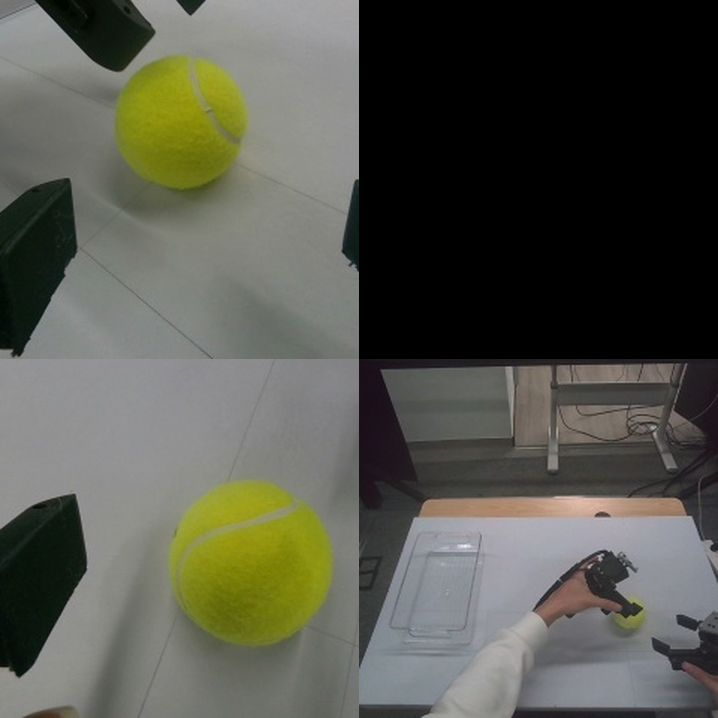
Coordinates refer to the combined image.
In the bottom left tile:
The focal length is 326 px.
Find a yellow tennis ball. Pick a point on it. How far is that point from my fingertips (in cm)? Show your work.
Where the fingertips would meet: at (220, 524), depth ~ 10.8 cm
Yellow tennis ball: at (250, 561), depth ~ 10.6 cm
Ahead = object depth - fingertip depth = 10.6 - 10.8 = -0.2 cm
Right of the fingertips ~ 1.0 cm
Down from the fingertips ~ 1.2 cm
Total distance = sqrt(ahead**2 + right**2 + down**2) = sqrt((-0.2)**2 + 1.0**2 + 1.2**2) = 1.6 cm
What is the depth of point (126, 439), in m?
0.184
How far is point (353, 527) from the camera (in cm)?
19.3
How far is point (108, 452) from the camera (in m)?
0.179
